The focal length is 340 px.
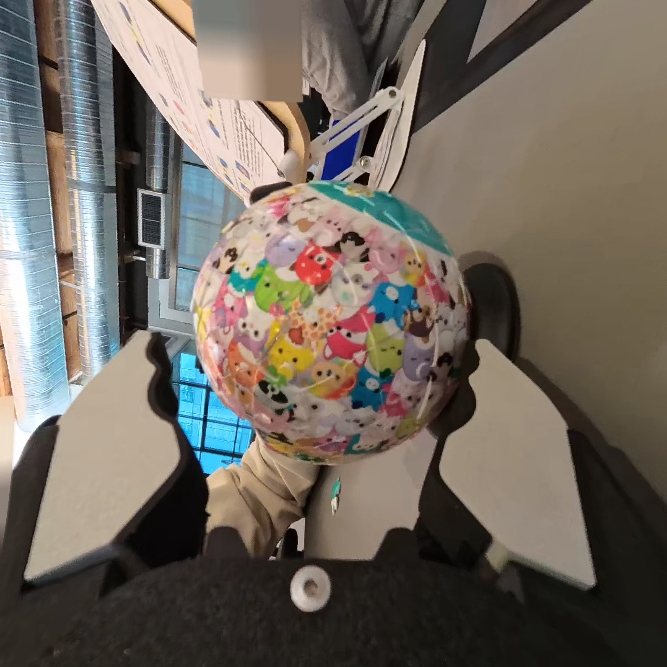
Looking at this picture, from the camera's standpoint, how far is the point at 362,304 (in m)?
0.106

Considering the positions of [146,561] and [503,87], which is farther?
[503,87]

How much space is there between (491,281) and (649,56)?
0.078 m

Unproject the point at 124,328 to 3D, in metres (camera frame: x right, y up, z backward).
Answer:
(-3.057, 0.039, -4.774)

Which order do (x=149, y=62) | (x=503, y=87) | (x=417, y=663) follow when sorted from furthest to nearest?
(x=149, y=62), (x=503, y=87), (x=417, y=663)

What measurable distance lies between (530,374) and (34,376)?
12.423 ft

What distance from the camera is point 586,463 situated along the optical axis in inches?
2.93

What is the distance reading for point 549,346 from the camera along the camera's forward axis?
11.9cm

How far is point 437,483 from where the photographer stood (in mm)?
68

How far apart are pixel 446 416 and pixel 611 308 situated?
8.6 centimetres

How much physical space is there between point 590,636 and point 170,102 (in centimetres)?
65.6

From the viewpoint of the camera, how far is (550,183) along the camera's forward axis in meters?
0.141

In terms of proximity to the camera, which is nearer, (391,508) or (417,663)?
(417,663)

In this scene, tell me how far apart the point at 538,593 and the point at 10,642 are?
0.252 feet

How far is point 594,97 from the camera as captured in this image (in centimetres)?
12.9

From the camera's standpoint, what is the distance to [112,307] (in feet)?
11.778

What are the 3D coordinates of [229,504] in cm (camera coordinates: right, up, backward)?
(-15.0, -25.1, -46.4)

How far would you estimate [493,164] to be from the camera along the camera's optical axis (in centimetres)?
19.0

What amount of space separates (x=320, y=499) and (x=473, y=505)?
438 mm

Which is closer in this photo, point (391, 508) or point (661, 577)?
point (661, 577)

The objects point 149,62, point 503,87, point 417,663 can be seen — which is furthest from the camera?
point 149,62

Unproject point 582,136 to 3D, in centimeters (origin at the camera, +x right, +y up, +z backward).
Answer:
(8.7, 6.8, -12.9)

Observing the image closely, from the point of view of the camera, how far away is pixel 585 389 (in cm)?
10.1
